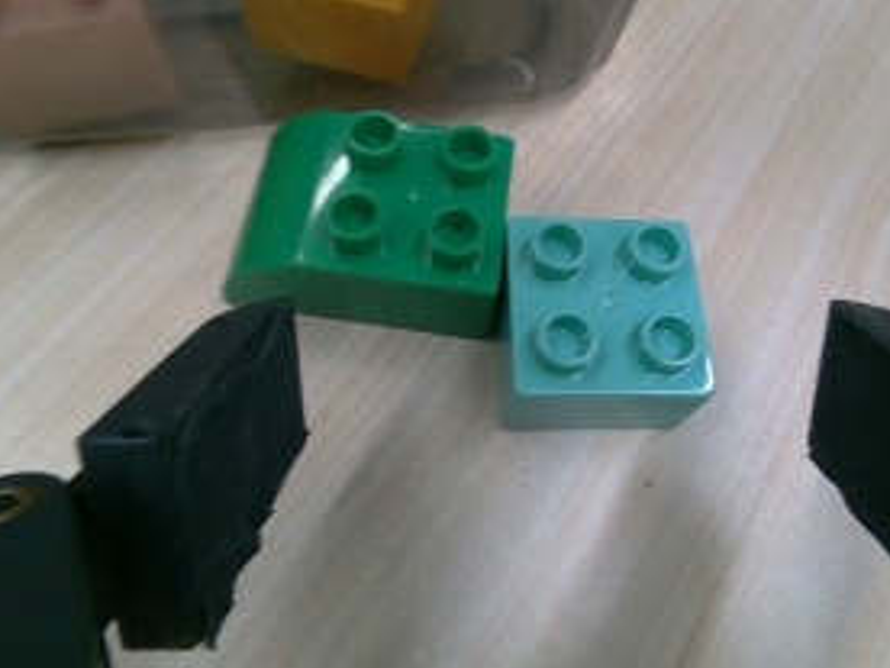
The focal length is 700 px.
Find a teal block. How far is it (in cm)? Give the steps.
Pixel: (607, 337)
Edge pixels: (607, 221), (607, 427)
Size in pixels = 427 − 221 = 206 px
Actual size ≈ 3.5 cm
Distance = focal length × actual size / size in pixels = 700 × 3.5 / 206 = 11.9 cm
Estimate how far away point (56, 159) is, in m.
0.137
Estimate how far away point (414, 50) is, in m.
0.131
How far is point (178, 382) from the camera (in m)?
0.071
